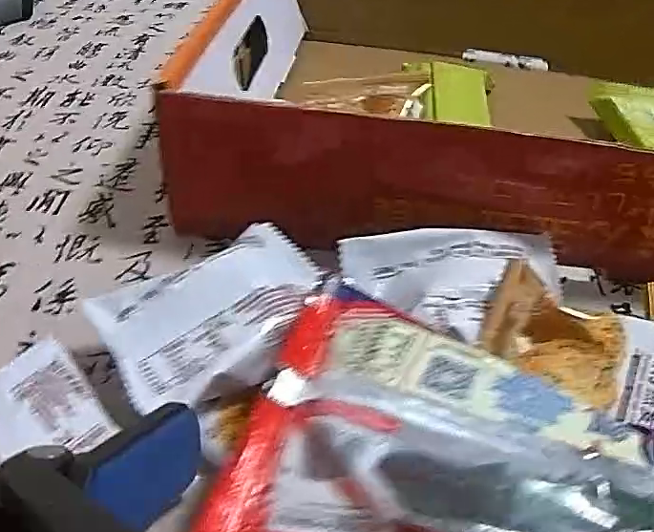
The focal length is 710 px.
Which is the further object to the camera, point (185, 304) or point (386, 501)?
point (185, 304)

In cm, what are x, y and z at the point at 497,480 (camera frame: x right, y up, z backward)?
(4.1, -5.3, -16.6)

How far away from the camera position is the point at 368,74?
17.42 inches

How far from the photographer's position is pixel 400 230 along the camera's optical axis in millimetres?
292

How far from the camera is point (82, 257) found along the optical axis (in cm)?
29.9

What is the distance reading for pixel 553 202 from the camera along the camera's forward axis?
271 mm

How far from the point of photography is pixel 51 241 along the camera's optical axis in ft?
1.01

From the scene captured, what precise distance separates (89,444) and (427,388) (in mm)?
103

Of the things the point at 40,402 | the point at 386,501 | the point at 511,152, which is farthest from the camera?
the point at 511,152

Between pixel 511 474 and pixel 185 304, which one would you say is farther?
pixel 185 304

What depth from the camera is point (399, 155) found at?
0.27m

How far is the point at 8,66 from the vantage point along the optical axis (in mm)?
442

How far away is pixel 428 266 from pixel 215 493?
0.12m

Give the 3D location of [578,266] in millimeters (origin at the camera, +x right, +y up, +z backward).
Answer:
(107, 0, -293)

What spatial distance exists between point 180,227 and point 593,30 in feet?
1.01

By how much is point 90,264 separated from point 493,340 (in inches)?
6.71

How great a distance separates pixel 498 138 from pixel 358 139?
0.171ft

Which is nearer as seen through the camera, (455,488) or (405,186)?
(455,488)

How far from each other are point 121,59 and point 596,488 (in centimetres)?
40.0

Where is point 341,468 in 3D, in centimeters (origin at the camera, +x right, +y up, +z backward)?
(0.3, -5.1, -17.7)

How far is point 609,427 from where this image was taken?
187mm

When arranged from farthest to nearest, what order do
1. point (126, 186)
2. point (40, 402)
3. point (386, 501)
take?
point (126, 186) > point (40, 402) > point (386, 501)

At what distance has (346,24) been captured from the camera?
18.34 inches
